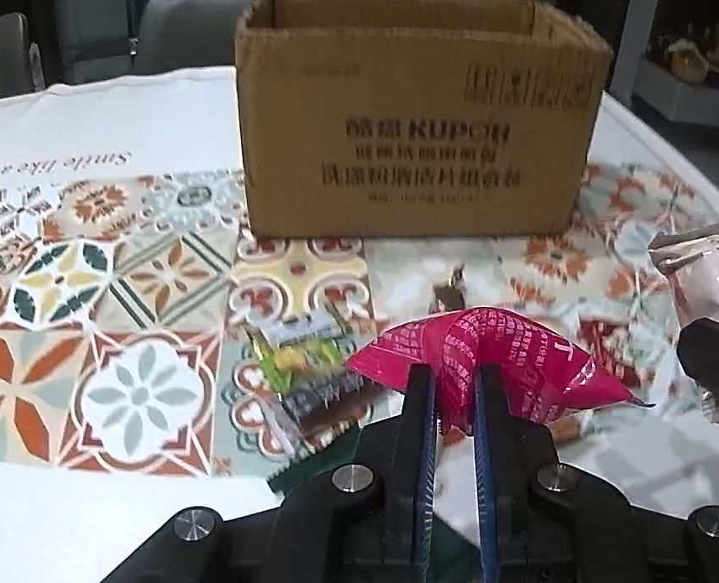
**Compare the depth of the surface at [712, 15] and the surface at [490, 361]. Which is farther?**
The surface at [712, 15]

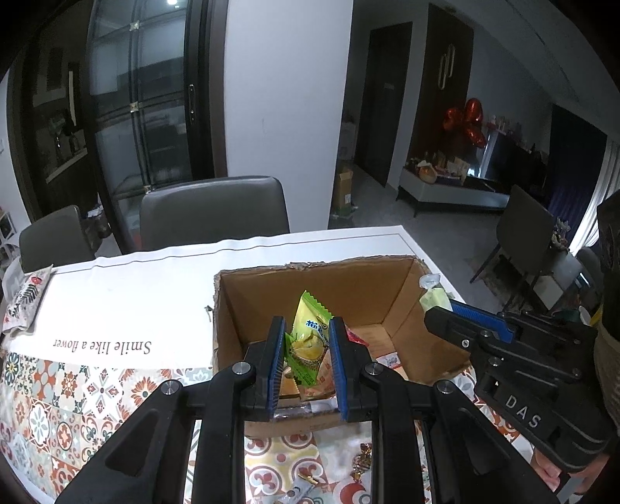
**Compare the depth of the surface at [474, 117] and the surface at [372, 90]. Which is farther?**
The surface at [372, 90]

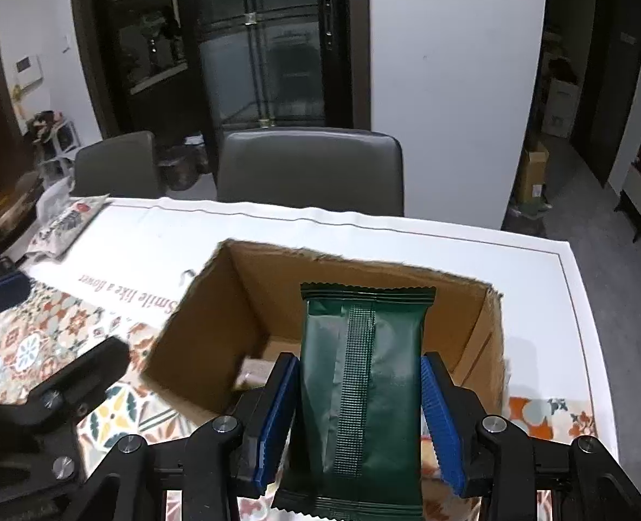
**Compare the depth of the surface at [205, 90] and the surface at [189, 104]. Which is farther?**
The surface at [189, 104]

